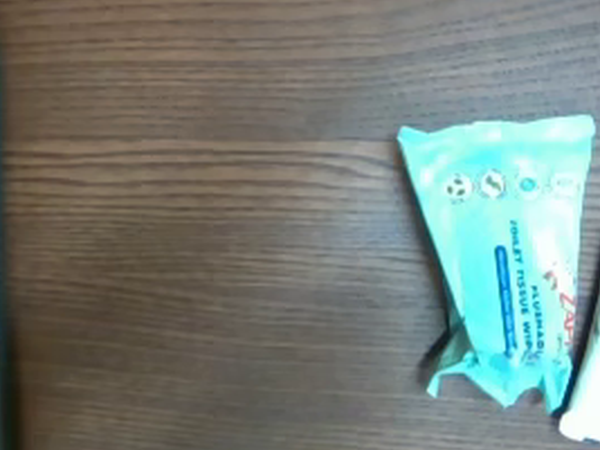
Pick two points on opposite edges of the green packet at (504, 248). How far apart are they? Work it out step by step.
Physical size ≈ 12.4 cm
Endpoints: (496, 123), (514, 399)
Apparent size = √((514 − 496)² + (399 − 123)²) = 277 px
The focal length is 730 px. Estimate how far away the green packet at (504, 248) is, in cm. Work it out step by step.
Distance = focal length × physical size ÷ apparent size = 730 × 12.4 ÷ 277 = 32.7 cm
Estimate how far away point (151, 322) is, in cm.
36.5
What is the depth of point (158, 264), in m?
0.366
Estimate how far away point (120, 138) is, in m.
0.370
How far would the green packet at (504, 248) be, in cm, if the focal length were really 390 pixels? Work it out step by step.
Distance = focal length × physical size ÷ apparent size = 390 × 12.4 ÷ 277 = 17.5 cm
